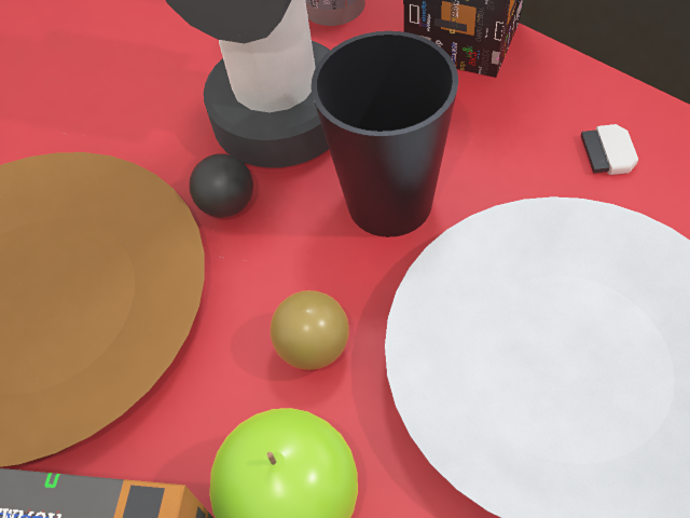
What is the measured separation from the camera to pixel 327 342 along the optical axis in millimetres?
389

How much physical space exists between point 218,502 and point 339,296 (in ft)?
0.490

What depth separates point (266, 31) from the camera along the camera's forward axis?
0.405m

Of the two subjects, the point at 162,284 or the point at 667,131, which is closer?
the point at 162,284

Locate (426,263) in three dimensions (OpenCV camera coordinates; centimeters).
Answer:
(4.6, 0.3, 42.4)

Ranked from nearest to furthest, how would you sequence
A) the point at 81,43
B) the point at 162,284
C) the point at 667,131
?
the point at 162,284 < the point at 667,131 < the point at 81,43

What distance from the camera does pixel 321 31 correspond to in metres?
0.569

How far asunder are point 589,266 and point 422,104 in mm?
134

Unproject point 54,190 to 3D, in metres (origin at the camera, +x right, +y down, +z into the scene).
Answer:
(-0.190, -0.045, 0.490)

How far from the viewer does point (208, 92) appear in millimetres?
494

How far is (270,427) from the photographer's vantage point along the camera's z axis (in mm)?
338

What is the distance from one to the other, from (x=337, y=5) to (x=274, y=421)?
1.117 feet

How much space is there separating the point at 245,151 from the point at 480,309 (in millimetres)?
183

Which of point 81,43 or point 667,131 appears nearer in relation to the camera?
point 667,131

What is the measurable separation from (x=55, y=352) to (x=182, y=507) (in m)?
0.164

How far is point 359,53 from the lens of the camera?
415 mm

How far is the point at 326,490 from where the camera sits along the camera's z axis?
1.068ft

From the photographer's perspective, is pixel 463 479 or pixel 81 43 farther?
pixel 81 43

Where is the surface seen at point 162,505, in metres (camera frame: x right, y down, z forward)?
(-0.075, 0.101, 0.309)

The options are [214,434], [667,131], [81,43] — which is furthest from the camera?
[81,43]

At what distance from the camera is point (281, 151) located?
1.580 ft

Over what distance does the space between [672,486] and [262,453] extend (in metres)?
0.194

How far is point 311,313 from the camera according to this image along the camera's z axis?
389mm
